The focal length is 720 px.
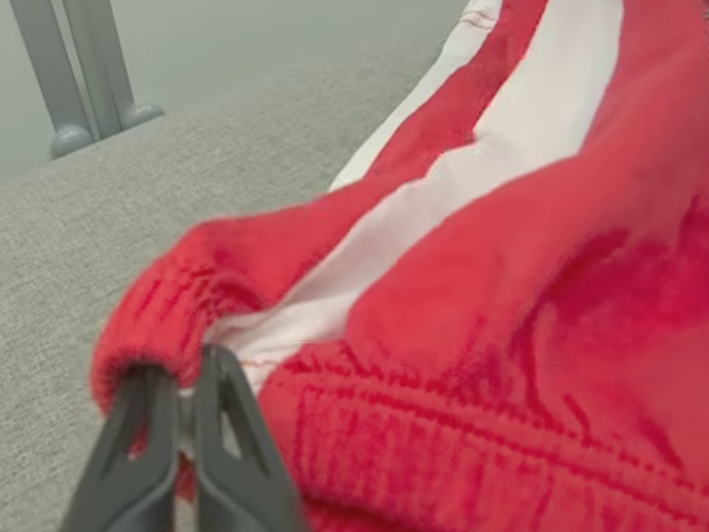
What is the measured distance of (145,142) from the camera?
32.5 cm

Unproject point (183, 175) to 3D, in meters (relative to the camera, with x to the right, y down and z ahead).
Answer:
(-0.068, -0.038, 0.288)

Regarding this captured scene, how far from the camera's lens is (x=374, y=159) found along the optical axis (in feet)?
0.875

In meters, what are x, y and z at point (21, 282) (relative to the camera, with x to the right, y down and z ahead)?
(-0.116, 0.004, 0.236)

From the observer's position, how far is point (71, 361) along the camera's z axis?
0.203m

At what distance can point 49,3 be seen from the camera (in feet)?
1.812

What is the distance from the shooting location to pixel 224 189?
0.273 m

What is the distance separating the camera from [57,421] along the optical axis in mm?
184

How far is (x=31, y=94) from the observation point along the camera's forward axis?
1.888ft

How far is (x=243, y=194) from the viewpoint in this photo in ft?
0.879

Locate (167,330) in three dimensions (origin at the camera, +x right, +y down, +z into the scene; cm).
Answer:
(-2.5, 0.9, 9.7)

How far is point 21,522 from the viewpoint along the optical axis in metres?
0.160
